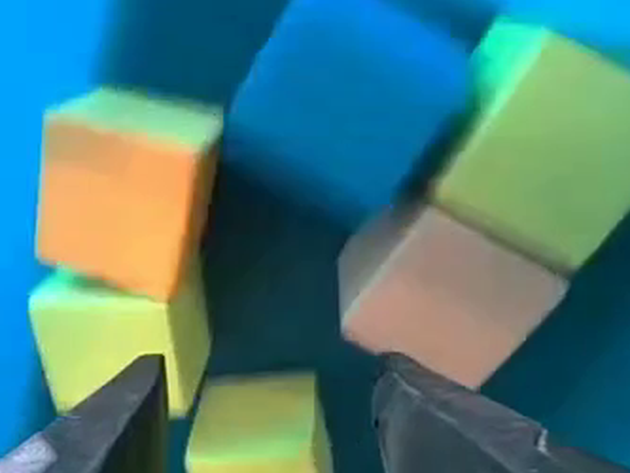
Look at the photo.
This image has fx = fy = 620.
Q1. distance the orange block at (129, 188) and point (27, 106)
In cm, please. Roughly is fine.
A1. 5 cm.

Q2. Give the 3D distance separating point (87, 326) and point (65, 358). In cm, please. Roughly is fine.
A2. 1 cm.

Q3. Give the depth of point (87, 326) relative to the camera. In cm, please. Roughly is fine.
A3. 11 cm.

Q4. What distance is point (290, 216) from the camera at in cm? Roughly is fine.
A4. 14 cm.

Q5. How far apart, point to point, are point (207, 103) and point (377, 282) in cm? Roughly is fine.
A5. 5 cm.

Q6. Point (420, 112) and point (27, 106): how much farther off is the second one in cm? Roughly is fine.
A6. 3 cm.

